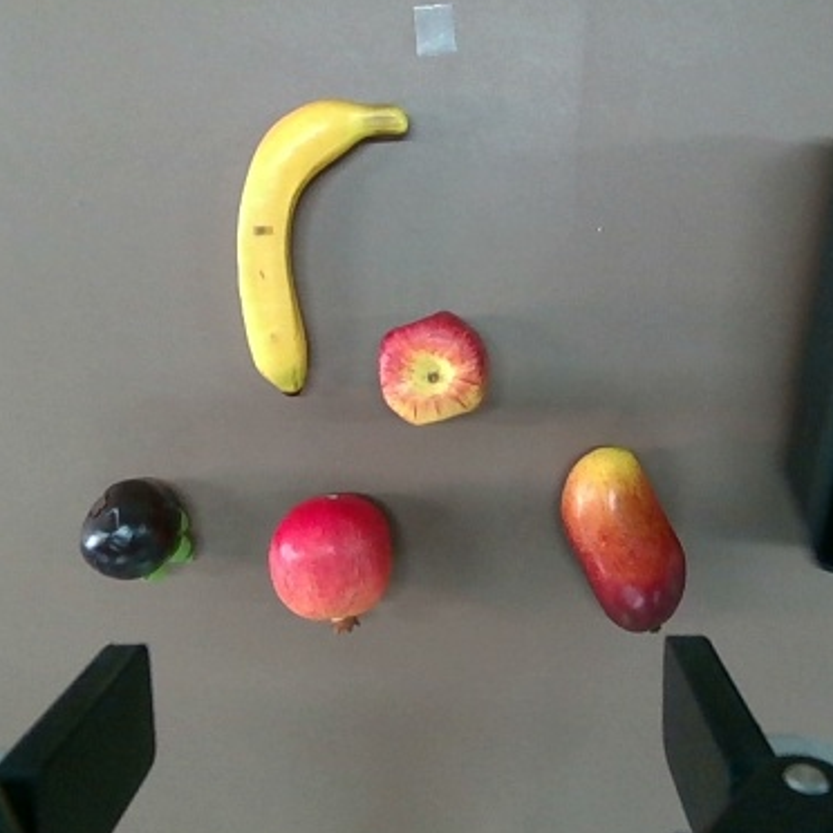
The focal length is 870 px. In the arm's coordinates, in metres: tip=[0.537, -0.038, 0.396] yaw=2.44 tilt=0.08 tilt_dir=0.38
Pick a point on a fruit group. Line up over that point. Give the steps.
Fruit group: pixel (332, 558)
Spot straight below the gripper: (475, 337)
Gap right in the picture ≈ -0.088 m
Gap up in the picture ≈ -0.130 m
Picture right, in the arm's axes = (cos(yaw), sin(yaw)) = (cos(2.44), sin(2.44)) = (-0.764, 0.645)
Picture up, in the arm's axes = (-sin(yaw), cos(yaw)) = (-0.645, -0.764)
Move = gap right · picture right + gap up · picture up = -0.088 · (-0.764, 0.645) + (-0.130) · (-0.645, -0.764) = (0.151, 0.043) m
New position = tip + move = (0.537, -0.038) + (0.151, 0.043) = (0.688, 0.005) m
Distance to move = √(0.151² + 0.043²) = 0.157 m
Lined up before the move (within 0.02 m)? 0.157 ≥ 0.02, so no
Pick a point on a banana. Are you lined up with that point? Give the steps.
Banana: pixel (276, 242)
Spot straight below the gripper: (475, 337)
Gap right in the picture ≈ -0.119 m
Gap up in the picture ≈ 0.059 m
Picture right, in the arm's axes = (cos(yaw), sin(yaw)) = (cos(2.44), sin(2.44)) = (-0.764, 0.645)
Picture up, in the arm's axes = (-sin(yaw), cos(yaw)) = (-0.645, -0.764)
Move = gap right · picture right + gap up · picture up = -0.119 · (-0.764, 0.645) + 0.059 · (-0.645, -0.764) = (0.053, -0.122) m
New position = tip + move = (0.537, -0.038) + (0.053, -0.122) = (0.590, -0.160) m
Distance to move = √(0.053² + (-0.122)²) = 0.133 m
Lined up (within 0.02 m)? 0.133 ≥ 0.02, so no
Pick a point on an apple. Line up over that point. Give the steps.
Apple: pixel (435, 372)
Spot straight below the gripper: (475, 337)
Gap right in the picture ≈ -0.023 m
Gap up in the picture ≈ -0.017 m
Picture right, in the arm's axes = (cos(yaw), sin(yaw)) = (cos(2.44), sin(2.44)) = (-0.764, 0.645)
Picture up, in the arm's axes = (-sin(yaw), cos(yaw)) = (-0.645, -0.764)
Move = gap right · picture right + gap up · picture up = -0.023 · (-0.764, 0.645) + (-0.017) · (-0.645, -0.764) = (0.029, -0.002) m
New position = tip + move = (0.537, -0.038) + (0.029, -0.002) = (0.566, -0.040) m
Distance to move = √(0.029² + (-0.002)²) = 0.029 m
Lined up before the move (within 0.02 m)? 0.029 ≥ 0.02, so no
